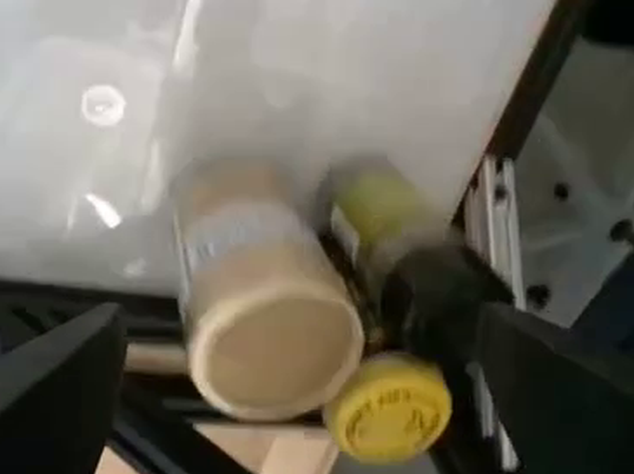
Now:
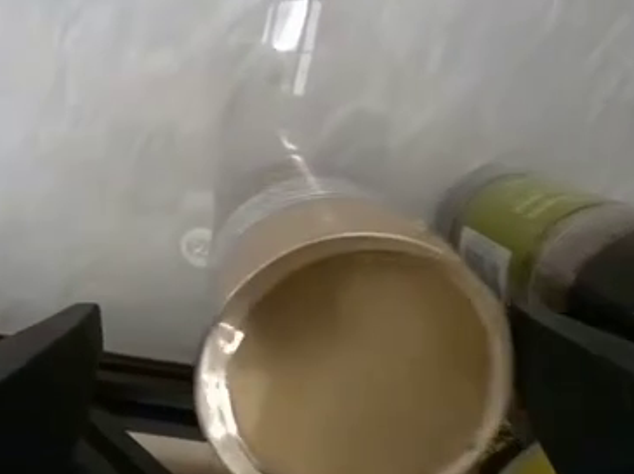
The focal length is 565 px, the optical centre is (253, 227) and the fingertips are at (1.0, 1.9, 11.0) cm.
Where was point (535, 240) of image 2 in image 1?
[376, 234]
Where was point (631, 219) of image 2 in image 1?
[429, 235]
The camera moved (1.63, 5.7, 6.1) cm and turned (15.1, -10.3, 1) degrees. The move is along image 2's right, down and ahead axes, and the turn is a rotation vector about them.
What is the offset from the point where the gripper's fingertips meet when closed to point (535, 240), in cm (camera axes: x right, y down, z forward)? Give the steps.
In image 1: (376, 234)
Lens distortion: small
With the camera's turn undone = (376, 234) rotated by (-15.1, 10.3, -1) degrees = (498, 389)
Parallax in y = 389 - 240 = 149 px
Pixels from centre = 389 - 227 = 162 px
Depth = (focal length × move down - pixels from centre × move ahead) / parallax = (565 × 5.7 - 162 × 6.1) / 149 = (3220.5 - 988.2) / 149 = 2232.3 / 149 = 15.0 cm
Right of the camera = (x - centre x) × depth / focal length = (535 - 253) × 15.0 / 565 = 7.5 cm
Down from the camera = (y - centre y) × depth / focal length = (240 - 227) × 15.0 / 565 = 0.3 cm
From the fingertips = (right, down, depth) - fingertips = (7.5, 0.3, 15.0) - (1.0, 1.9, 11.0) = (6.5, -1.6, 4.0) cm
Would the fingertips close on that exact spot? no
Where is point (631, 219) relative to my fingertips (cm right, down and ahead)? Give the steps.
In image 1: (429, 235)
Lens distortion: small
With the camera's turn undone = (429, 235) rotated by (-15.1, 10.3, -1) degrees = (561, 391)
Parallax in y = 391 - 219 = 172 px
Pixels from centre = 391 - 227 = 164 px
Depth = (focal length × move down - pixels from centre × move ahead) / parallax = (565 × 5.7 - 164 × 6.1) / 172 = (3220.5 - 1000.4) / 172 = 2220.1 / 172 = 12.9 cm
Right of the camera = (x - centre x) × depth / focal length = (631 - 253) × 12.9 / 565 = 8.6 cm
Down from the camera = (y - centre y) × depth / focal length = (219 - 227) × 12.9 / 565 = -0.2 cm
From the fingertips = (right, down, depth) - fingertips = (8.6, -0.2, 12.9) - (1.0, 1.9, 11.0) = (7.6, -2.1, 1.9) cm
Would the fingertips close on that exact spot? no
